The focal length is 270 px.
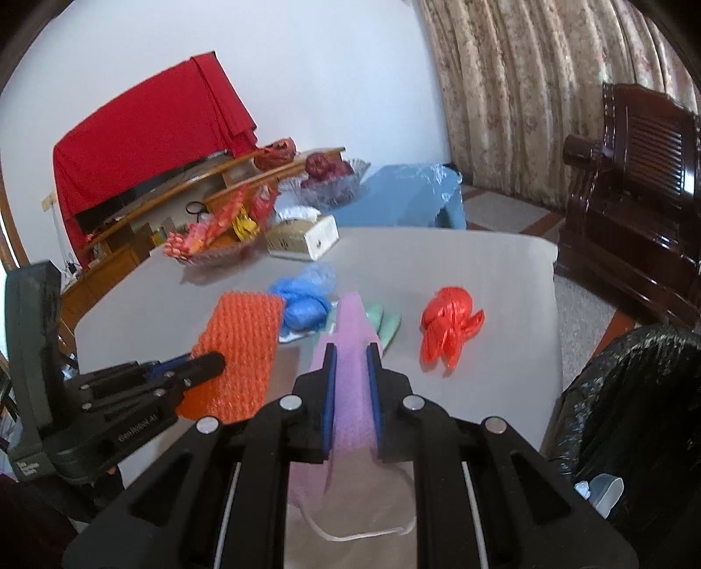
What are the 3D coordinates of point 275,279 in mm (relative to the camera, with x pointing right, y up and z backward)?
(-130, 13, -449)

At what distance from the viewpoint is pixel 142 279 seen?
672 millimetres

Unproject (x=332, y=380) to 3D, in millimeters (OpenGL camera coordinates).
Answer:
(-7, -34, -94)

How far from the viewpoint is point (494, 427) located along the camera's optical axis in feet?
0.20

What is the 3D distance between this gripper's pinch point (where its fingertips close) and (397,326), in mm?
164

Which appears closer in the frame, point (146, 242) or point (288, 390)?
point (288, 390)

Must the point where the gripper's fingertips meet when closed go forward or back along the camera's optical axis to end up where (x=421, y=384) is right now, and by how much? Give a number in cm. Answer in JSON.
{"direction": "forward", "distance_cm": 10.0}

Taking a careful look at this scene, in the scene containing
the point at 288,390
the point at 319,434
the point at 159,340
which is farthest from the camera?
the point at 159,340

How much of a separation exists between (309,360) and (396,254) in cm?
22.5

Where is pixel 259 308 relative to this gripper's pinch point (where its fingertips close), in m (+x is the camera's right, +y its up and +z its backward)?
(-0.080, 0.018, -0.092)

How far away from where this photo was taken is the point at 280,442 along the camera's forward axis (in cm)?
6.1

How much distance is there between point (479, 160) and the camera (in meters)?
1.85

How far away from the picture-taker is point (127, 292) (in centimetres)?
62.5

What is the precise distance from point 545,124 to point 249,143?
184.0 cm

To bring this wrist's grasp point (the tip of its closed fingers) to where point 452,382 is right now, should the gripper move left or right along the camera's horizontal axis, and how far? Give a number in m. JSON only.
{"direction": "right", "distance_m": 0.091}

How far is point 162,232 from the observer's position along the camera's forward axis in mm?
1374

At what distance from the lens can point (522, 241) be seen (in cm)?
37.1

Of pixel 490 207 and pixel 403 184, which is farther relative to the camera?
pixel 490 207

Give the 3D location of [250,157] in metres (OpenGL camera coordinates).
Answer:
(-0.515, 0.663, -1.197)

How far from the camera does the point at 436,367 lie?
0.786ft

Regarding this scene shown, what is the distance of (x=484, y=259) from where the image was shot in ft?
1.17

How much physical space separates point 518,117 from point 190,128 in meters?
2.08

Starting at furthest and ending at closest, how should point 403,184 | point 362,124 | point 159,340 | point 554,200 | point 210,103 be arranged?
point 362,124
point 554,200
point 210,103
point 403,184
point 159,340

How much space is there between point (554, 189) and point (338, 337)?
200.7cm

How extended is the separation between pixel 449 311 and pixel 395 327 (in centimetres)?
6.3

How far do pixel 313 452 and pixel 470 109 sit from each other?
7.644 feet

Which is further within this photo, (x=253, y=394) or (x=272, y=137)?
(x=272, y=137)
